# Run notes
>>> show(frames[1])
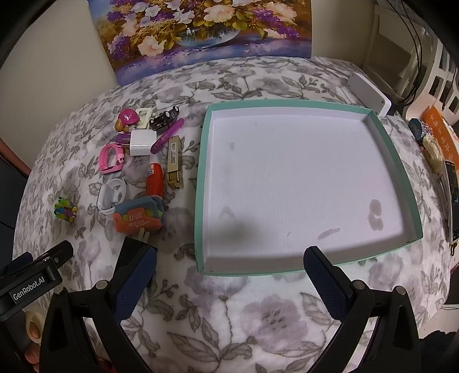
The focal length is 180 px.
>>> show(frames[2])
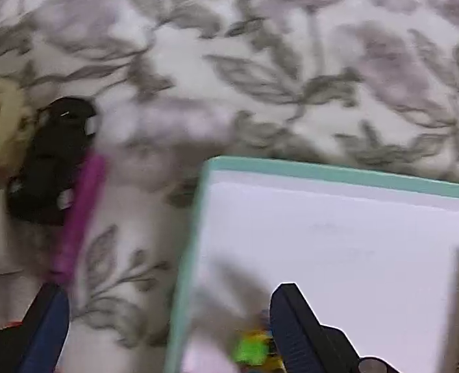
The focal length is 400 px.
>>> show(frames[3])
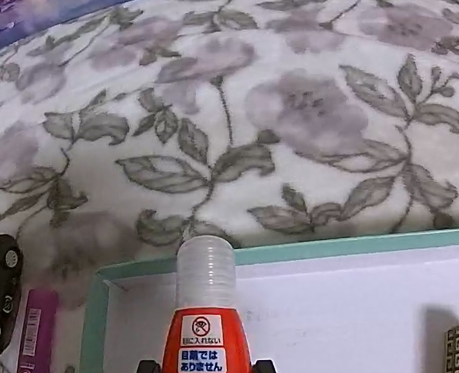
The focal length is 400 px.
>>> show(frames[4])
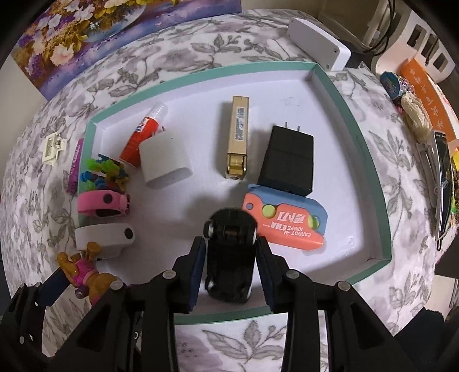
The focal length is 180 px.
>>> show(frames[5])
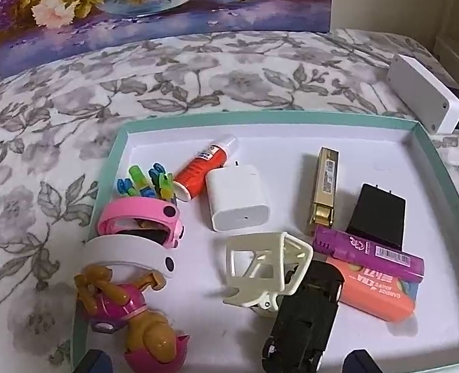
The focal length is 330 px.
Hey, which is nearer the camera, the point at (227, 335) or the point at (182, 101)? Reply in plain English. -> The point at (227, 335) is in front.
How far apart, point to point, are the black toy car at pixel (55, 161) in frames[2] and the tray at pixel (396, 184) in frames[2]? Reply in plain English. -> Close to 17.5 centimeters.
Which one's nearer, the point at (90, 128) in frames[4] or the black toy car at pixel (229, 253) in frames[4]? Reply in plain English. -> Should be the black toy car at pixel (229, 253) in frames[4].
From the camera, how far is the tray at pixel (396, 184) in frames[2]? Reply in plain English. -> Approximately 19.6 centimeters.
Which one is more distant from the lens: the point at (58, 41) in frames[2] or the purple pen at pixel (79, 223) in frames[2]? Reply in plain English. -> My answer is the point at (58, 41) in frames[2].
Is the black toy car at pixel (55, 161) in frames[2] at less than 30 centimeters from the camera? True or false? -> True.
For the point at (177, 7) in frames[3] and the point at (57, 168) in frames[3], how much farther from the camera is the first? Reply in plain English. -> By about 6.5 centimeters.
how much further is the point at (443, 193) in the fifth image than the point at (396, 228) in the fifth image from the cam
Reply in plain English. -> It's 4.0 centimeters farther away.
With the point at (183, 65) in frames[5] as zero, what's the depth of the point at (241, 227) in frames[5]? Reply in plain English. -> Estimated -17.6 centimeters.
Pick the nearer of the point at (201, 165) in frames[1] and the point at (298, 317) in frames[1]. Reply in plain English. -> The point at (298, 317) in frames[1] is closer to the camera.
